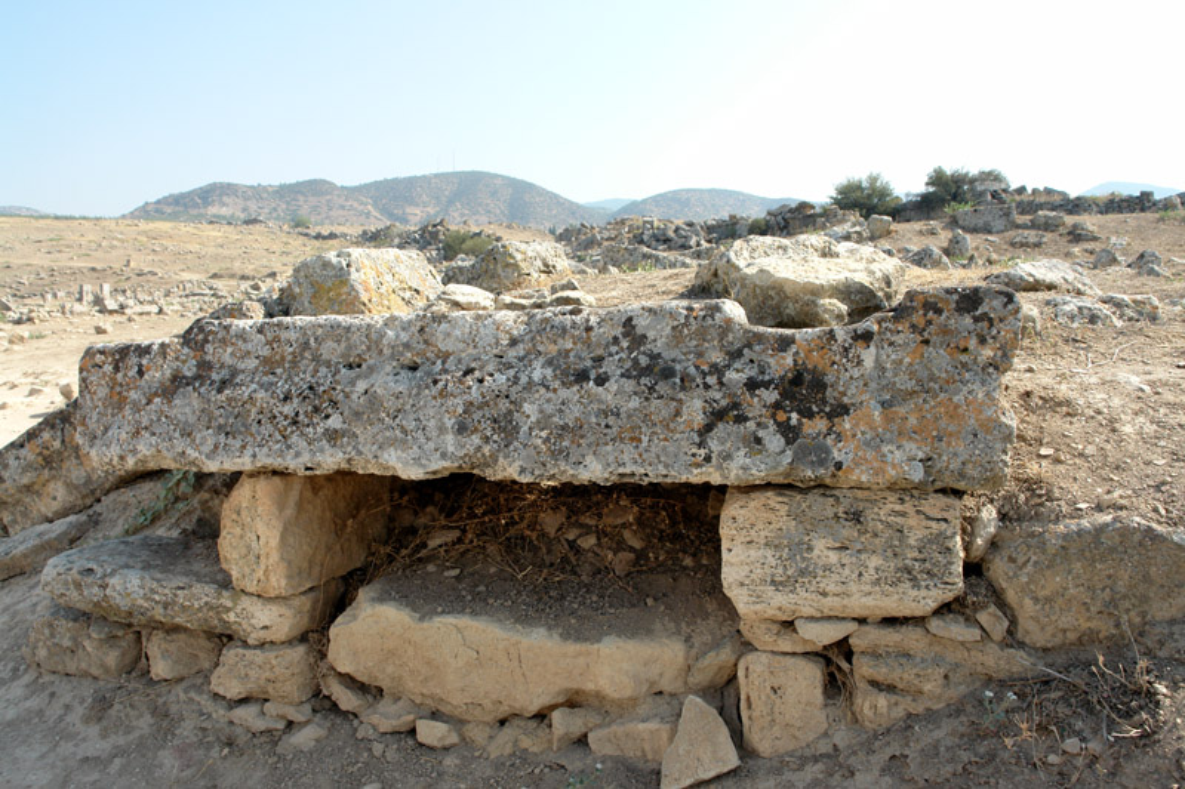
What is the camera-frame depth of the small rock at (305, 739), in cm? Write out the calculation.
Edges: (275, 750), (328, 729)
Real span across the line of sight ≈ 24.0 cm
Apparent span = √((328 - 275)² + (750 - 729)²) = 57 px
Focal length ≈ 720 px
Distance = focal length · real span / apparent span = 720 · 24.0 / 57 = 303.2 cm
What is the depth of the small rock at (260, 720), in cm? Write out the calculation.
Edges: (235, 706), (283, 730)
Real span across the line of sight ≈ 23.1 cm
Apparent span = √((283 - 235)² + (730 - 706)²) = 54 px
Distance = focal length · real span / apparent span = 720 · 23.1 / 54 = 308.0 cm
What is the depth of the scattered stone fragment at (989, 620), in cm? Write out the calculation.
Edges: (979, 609), (1003, 640)
Real span across the line of sight ≈ 13.6 cm
Apparent span = √((1003 - 979)² + (640 - 609)²) = 39 px
Distance = focal length · real span / apparent span = 720 · 13.6 / 39 = 251.1 cm
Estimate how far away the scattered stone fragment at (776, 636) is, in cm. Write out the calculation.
Edges: (744, 639), (820, 645)
Real span across the line of sight ≈ 27.9 cm
Apparent span = √((820 - 744)² + (645 - 639)²) = 76 px
Distance = focal length · real span / apparent span = 720 · 27.9 / 76 = 264.3 cm
